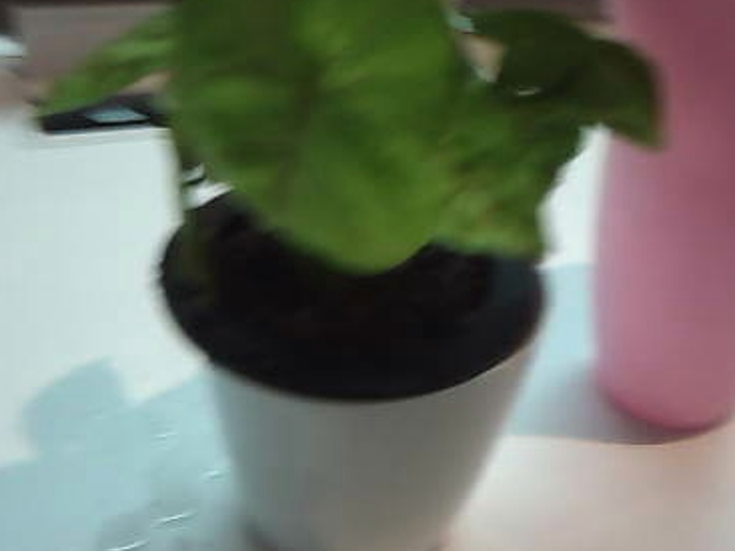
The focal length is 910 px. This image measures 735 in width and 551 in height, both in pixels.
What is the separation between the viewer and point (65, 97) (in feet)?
0.903

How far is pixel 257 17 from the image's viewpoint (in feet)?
0.681

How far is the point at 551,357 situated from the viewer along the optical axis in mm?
496

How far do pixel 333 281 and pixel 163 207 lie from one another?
0.304 meters

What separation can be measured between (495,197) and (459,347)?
0.296ft

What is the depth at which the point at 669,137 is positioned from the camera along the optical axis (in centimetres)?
34.5

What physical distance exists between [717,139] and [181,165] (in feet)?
0.650

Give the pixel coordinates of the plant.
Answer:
(353, 281)

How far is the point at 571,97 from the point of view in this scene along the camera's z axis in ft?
0.880

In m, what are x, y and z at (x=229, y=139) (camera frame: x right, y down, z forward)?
(-0.033, -0.032, 0.215)

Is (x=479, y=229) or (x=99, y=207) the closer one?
(x=479, y=229)

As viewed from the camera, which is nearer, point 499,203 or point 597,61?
point 499,203

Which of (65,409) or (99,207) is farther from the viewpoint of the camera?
(99,207)

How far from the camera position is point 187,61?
21.9cm

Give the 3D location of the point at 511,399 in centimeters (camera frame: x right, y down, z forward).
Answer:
(5.2, 4.5, 32.9)

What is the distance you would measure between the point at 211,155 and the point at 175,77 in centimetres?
2.1

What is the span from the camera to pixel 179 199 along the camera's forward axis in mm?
280

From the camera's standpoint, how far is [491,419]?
32.2cm
